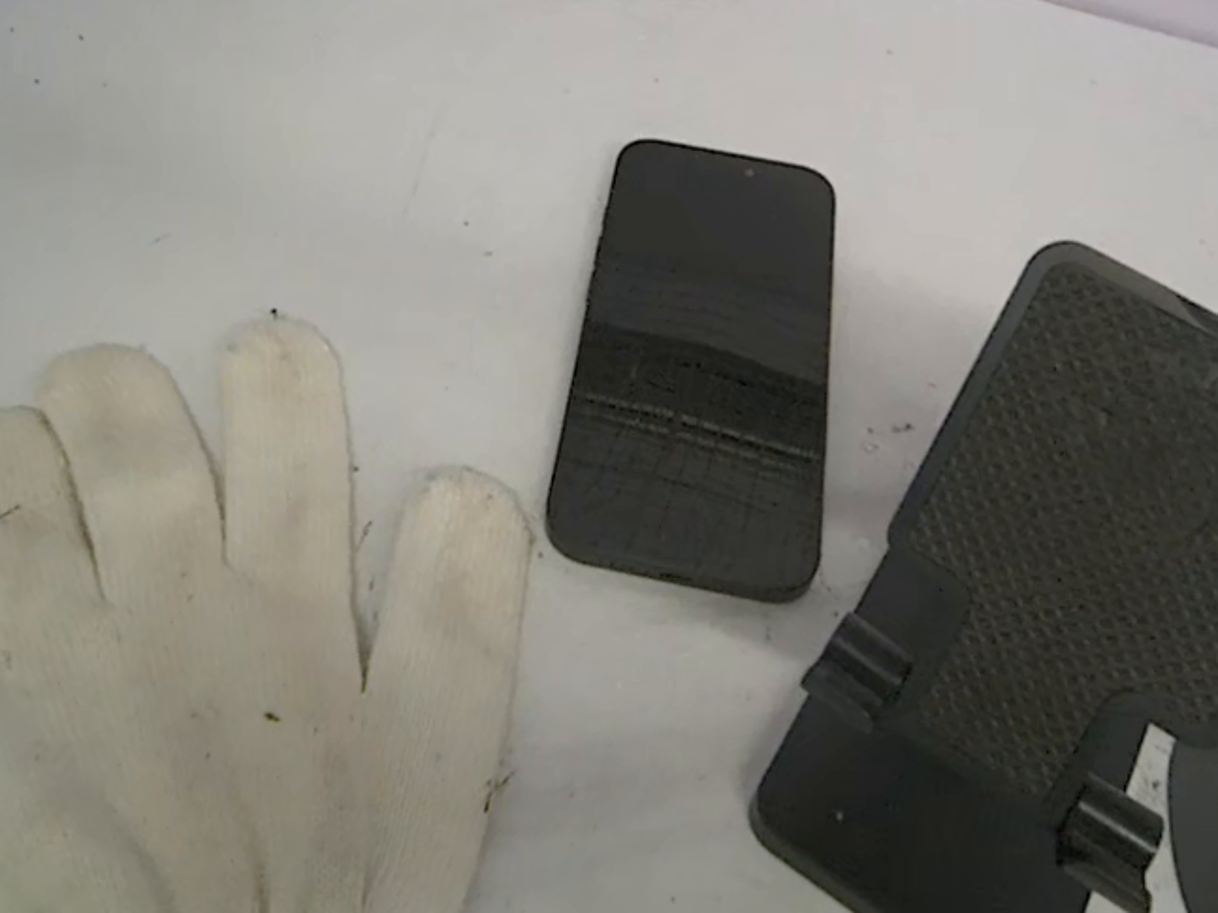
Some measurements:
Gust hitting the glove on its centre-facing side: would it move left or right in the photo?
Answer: left
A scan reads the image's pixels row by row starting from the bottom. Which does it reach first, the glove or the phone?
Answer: the glove
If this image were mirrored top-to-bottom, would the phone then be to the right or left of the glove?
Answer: right
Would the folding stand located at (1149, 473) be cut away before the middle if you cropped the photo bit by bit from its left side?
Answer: no
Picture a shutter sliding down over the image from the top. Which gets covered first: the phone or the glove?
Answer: the phone
